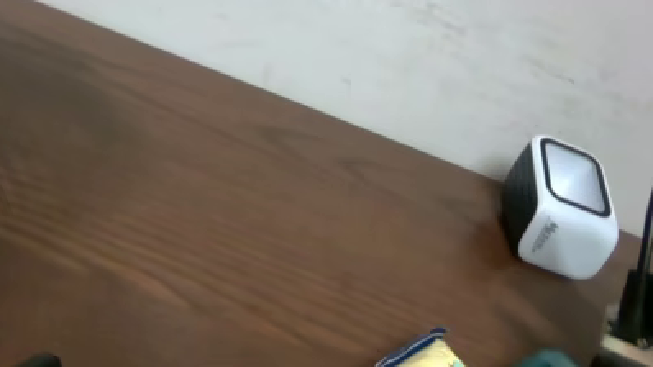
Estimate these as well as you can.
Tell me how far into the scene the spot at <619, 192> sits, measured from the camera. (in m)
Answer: 0.644 metres
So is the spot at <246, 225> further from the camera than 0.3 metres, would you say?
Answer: Yes
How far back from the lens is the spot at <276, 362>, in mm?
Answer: 303 millimetres
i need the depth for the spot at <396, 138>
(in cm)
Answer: 62.8 centimetres
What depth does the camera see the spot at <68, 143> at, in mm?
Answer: 393 millimetres
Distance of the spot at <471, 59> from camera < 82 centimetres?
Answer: Yes
